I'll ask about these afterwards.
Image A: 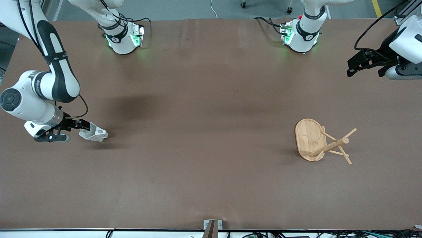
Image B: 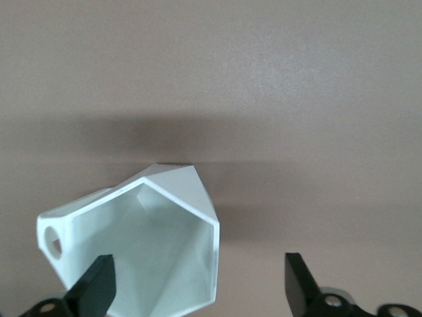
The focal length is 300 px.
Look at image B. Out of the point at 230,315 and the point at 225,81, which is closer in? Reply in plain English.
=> The point at 225,81 is closer.
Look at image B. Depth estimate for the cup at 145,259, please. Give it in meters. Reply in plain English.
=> It's roughly 0.21 m from the lens.
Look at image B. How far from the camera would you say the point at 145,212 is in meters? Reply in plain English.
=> About 0.25 m from the camera.
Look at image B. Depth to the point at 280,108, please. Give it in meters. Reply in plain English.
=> 0.23 m, roughly.
